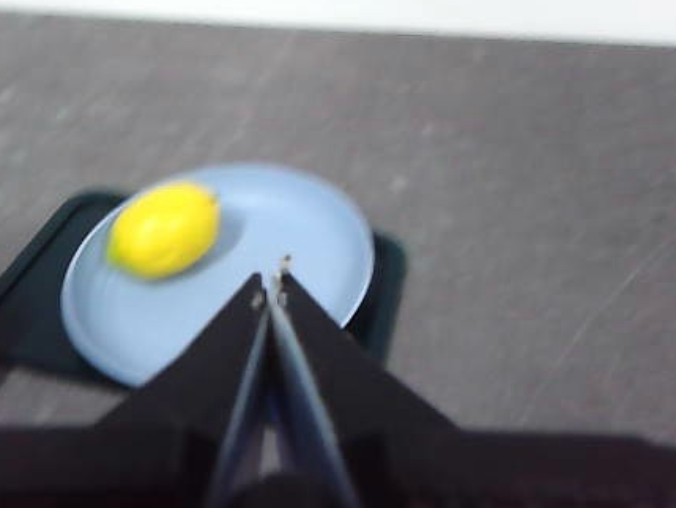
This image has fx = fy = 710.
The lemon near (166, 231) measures six centimetres across.
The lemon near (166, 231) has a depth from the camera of forty-six centimetres.
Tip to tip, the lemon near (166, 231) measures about eight centimetres.
